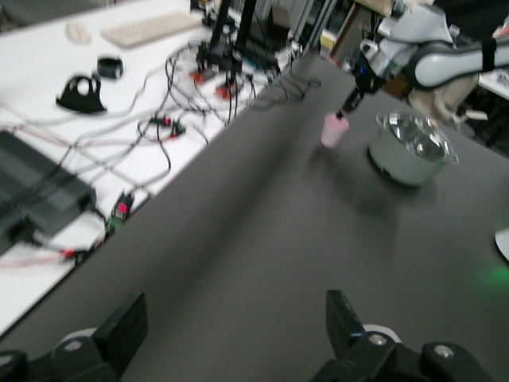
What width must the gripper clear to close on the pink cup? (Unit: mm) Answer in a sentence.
That'd be about 69 millimeters.
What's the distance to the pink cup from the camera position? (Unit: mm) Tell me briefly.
Roughly 970 millimeters from the viewpoint.
